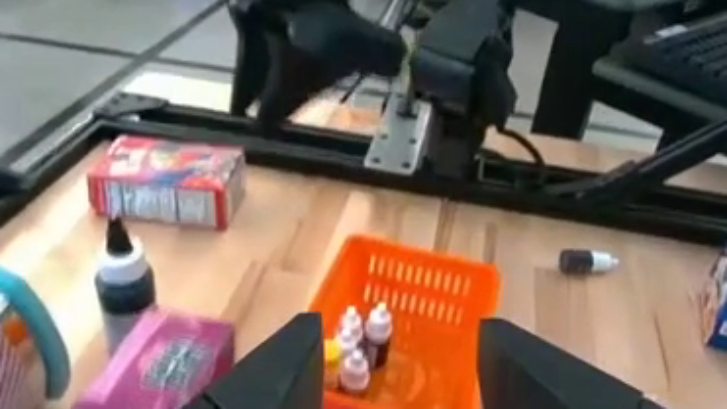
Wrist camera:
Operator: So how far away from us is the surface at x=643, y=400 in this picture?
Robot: 7.5 centimetres.
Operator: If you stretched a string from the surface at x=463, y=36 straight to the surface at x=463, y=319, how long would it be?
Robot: 24.3 centimetres.
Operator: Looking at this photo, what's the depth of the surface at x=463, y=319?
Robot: 45.9 centimetres.
